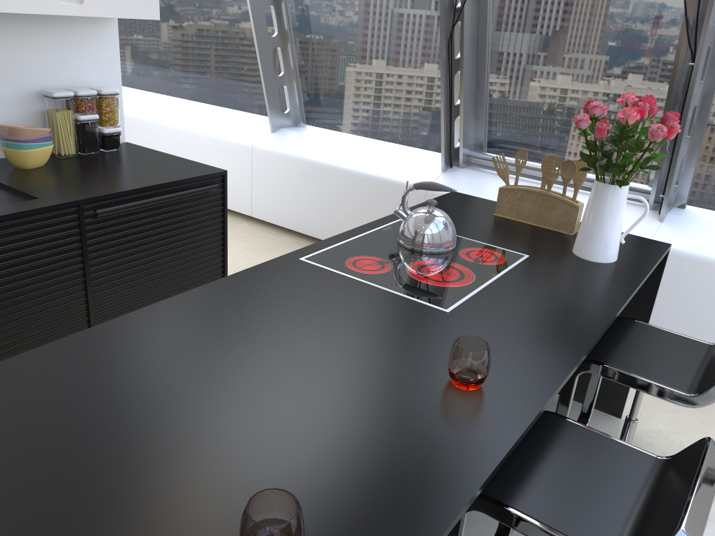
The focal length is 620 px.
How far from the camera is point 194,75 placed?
18.2 ft

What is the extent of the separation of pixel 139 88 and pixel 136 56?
1.10ft

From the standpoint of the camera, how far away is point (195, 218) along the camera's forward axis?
3019 mm

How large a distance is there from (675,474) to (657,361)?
2.02 ft

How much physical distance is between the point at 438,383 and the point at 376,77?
3.37 m

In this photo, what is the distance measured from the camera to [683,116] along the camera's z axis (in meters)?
3.04

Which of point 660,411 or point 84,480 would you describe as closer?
point 84,480

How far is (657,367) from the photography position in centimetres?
181

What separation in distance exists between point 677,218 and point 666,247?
1.07 metres

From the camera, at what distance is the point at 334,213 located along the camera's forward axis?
4457 millimetres

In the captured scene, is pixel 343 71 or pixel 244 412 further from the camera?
pixel 343 71

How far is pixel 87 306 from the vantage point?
2.65 metres

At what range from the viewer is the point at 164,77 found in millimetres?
5820

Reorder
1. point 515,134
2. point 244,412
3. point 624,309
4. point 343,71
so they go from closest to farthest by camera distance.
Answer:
point 244,412 < point 624,309 < point 515,134 < point 343,71

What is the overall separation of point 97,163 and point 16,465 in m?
2.21

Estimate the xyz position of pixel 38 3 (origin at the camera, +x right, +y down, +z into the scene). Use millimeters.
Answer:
(-1333, -1106, 2584)

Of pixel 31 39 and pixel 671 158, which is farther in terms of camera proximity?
pixel 671 158

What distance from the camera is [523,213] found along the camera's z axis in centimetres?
265

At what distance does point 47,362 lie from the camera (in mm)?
1384

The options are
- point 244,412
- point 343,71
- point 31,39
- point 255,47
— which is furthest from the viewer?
point 255,47

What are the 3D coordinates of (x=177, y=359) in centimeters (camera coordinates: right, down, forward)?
(-42, 21, 144)

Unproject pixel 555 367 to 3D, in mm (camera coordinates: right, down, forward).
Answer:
(492, 247, 1539)

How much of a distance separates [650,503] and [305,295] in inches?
39.8
